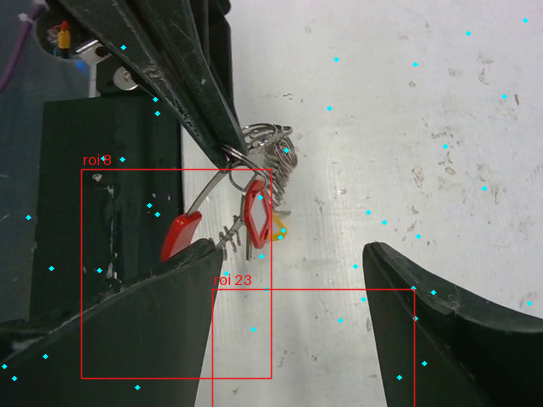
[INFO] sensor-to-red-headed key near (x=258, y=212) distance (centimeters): 19
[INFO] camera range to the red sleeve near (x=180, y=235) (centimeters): 17
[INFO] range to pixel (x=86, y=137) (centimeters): 38
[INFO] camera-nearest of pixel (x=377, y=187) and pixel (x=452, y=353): pixel (x=452, y=353)
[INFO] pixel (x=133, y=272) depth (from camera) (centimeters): 34
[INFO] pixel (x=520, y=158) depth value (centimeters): 35
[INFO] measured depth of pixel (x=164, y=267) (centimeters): 11
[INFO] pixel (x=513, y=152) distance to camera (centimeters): 35
